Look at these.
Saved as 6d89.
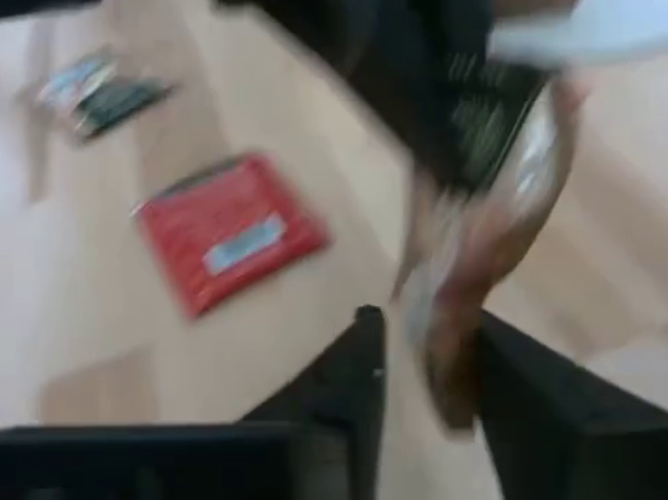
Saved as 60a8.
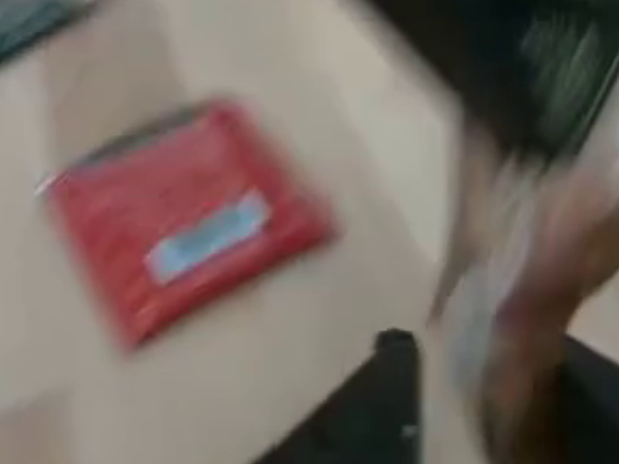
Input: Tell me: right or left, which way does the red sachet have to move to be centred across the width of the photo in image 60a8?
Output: Right
